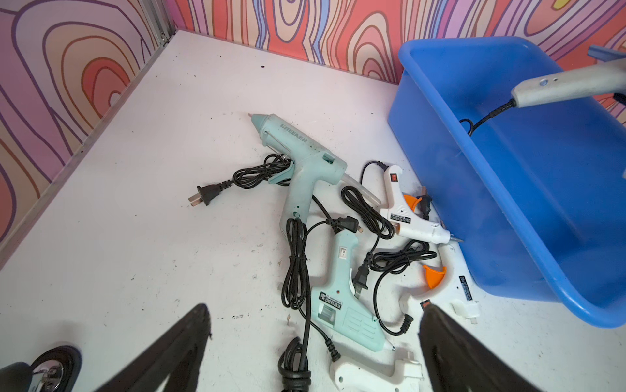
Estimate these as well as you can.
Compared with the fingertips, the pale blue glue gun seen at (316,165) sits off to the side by 3 mm right.
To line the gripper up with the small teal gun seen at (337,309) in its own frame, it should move 28 mm right and 144 mm down.
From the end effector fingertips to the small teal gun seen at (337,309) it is 183 mm.
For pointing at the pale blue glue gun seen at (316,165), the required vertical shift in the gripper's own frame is down.
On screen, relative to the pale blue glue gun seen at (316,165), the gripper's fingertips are lower.
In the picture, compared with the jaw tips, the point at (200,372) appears lower.
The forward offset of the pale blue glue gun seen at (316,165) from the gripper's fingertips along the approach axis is 243 mm.
